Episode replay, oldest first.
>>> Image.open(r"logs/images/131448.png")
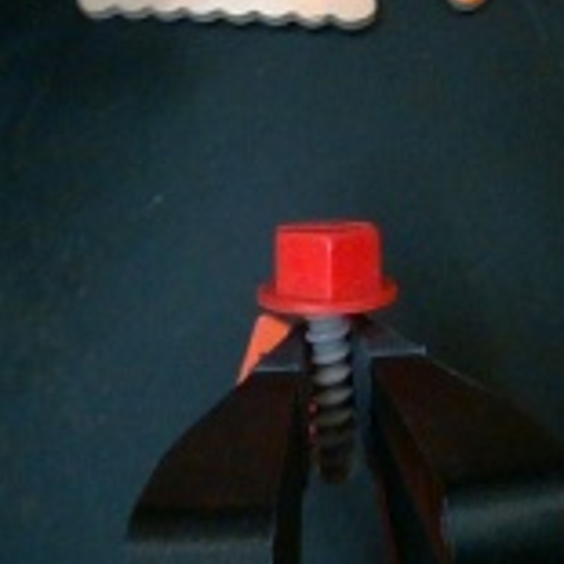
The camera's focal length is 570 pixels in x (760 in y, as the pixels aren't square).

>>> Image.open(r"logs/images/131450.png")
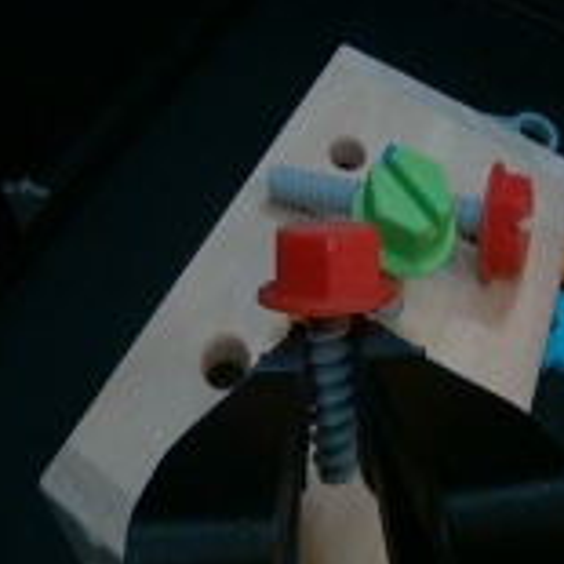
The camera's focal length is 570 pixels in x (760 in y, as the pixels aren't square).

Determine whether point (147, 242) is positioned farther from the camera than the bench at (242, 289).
Yes

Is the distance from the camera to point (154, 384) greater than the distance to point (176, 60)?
No

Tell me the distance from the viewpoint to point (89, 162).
0.356 meters

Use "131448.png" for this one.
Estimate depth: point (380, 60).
0.200 meters

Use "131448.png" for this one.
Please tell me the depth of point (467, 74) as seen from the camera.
0.193 meters

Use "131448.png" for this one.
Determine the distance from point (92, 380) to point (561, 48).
0.183 meters

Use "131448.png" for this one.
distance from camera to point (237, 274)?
0.198 meters

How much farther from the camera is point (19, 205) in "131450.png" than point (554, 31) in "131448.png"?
0.139 meters

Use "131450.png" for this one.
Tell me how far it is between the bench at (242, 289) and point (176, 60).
0.253 meters

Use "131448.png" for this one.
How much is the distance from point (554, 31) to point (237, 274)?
0.127 meters

